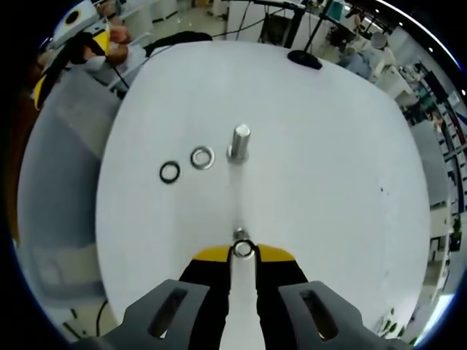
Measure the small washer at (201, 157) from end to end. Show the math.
Physical size ≈ 3.5 cm
Edges: (190, 157), (214, 157)
Apparent size = 214 − 190 = 24 px
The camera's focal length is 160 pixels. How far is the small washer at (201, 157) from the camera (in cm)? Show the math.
Distance from the camera = focal length × physical size / apparent size = 160 × 3.5 / 24 = 23.3 cm
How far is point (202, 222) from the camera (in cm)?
19.5
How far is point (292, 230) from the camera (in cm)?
20.3
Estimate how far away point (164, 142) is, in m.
0.221
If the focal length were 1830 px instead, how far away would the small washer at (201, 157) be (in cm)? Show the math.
Distance from the camera = focal length × physical size / apparent size = 1830 × 3.5 / 24 = 266.9 cm
